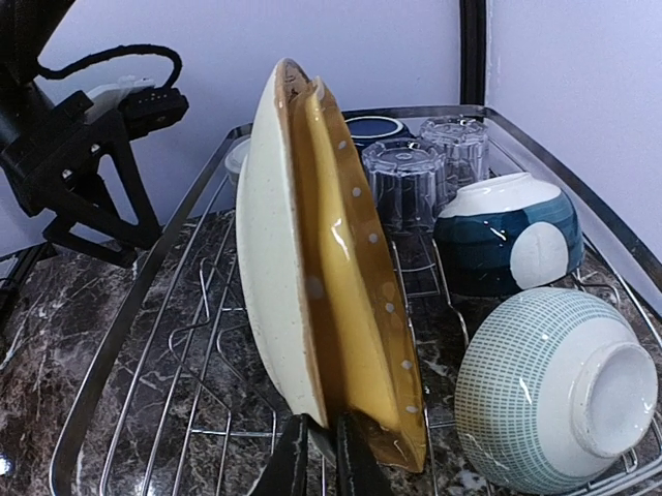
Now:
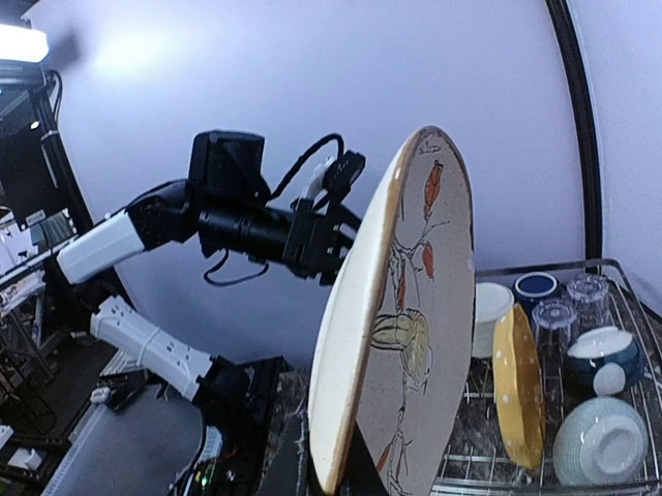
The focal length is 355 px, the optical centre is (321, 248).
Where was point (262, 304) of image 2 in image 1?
hidden
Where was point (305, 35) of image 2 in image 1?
out of view
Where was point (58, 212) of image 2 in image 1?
out of view
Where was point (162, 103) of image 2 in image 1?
out of view
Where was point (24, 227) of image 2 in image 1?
out of view
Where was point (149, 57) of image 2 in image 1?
out of view
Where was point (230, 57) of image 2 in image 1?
out of view
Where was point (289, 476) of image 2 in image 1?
on the gripper
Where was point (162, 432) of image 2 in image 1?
out of view
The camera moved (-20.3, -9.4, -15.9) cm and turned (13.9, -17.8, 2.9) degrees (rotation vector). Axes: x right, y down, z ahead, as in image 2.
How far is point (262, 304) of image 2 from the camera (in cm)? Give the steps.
Match in image 1: hidden, so can't triangulate
Estimated depth ≈ 69.0 cm
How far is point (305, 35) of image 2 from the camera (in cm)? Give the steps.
Match in image 1: out of view, so can't triangulate
Estimated depth ≈ 50.9 cm
